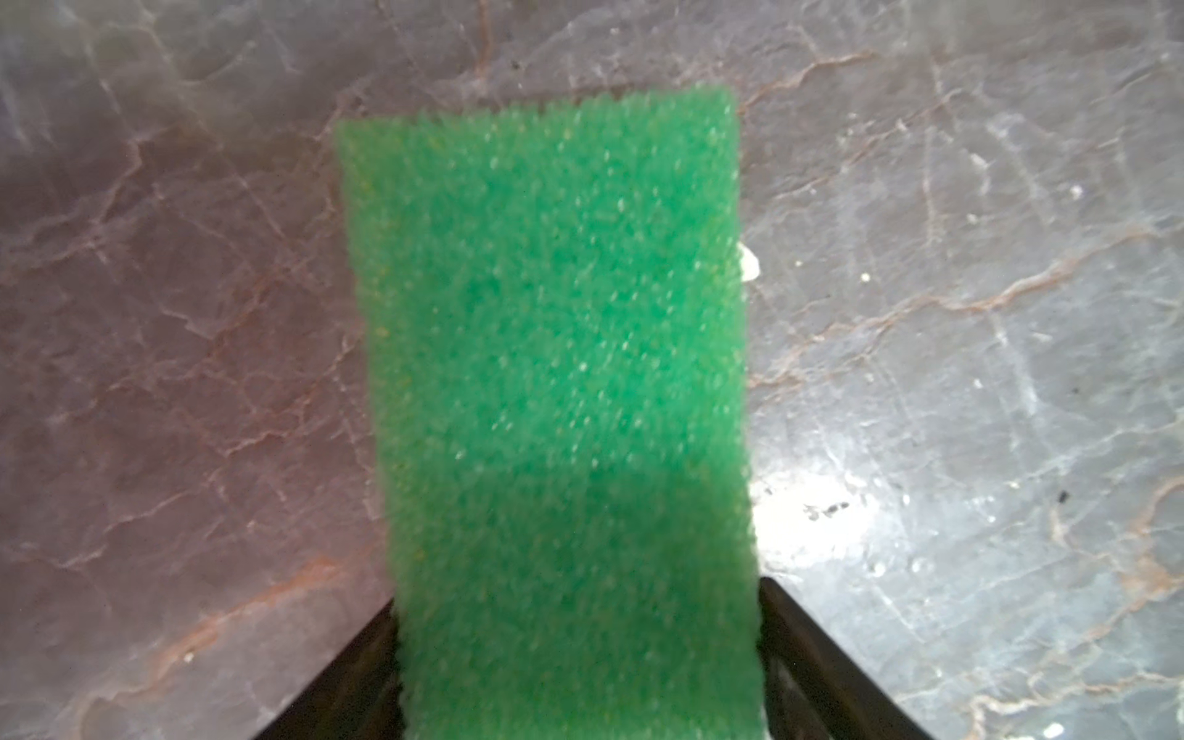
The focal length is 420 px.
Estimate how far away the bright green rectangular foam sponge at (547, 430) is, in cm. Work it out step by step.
Real span ~ 8.2 cm
Edge pixels: (376, 446), (743, 412)
Span in the image = sqrt((743 - 376)**2 + (446 - 412)**2) = 369 px
Distance from the camera = focal length * real span / span in the image = 420 * 8.2 / 369 = 9.3 cm
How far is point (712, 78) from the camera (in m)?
0.087
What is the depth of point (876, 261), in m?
0.090
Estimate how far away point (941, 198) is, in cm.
8.9
